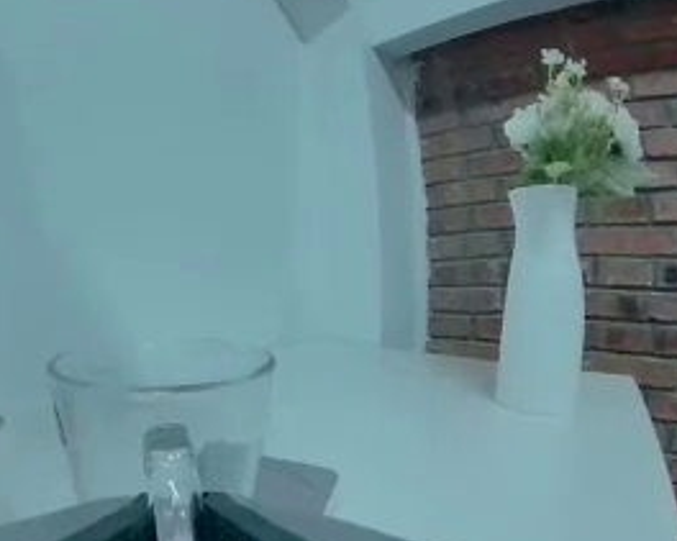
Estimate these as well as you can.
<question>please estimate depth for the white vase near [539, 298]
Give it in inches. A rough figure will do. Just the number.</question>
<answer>17</answer>
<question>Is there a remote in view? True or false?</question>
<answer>False</answer>
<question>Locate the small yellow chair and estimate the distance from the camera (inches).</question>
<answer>Small yellow chair not found</answer>
